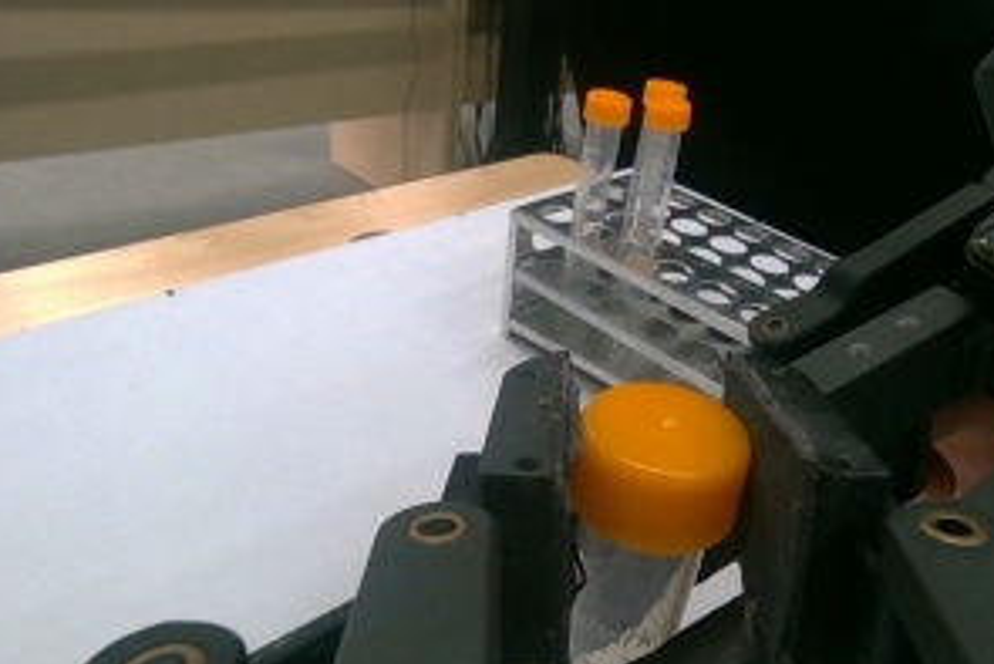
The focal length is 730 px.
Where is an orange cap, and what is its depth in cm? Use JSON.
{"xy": [665, 453], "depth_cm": 9.2}
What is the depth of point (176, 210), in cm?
193.1
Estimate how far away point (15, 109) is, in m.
1.23
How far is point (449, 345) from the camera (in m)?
0.38
